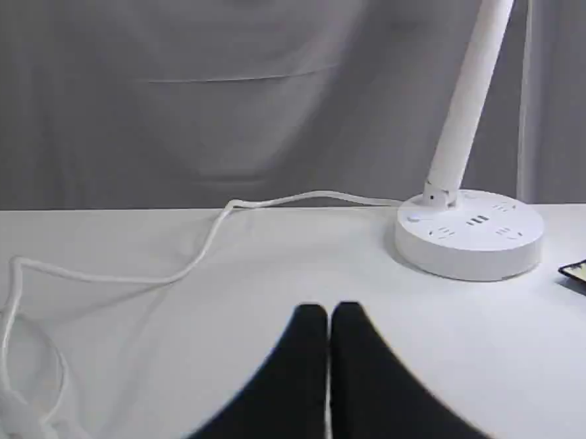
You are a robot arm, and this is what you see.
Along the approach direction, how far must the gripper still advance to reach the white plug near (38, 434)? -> 15.0 cm.
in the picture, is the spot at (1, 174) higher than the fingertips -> Yes.
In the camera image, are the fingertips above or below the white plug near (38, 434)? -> Above.
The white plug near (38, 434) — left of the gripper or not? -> Yes.
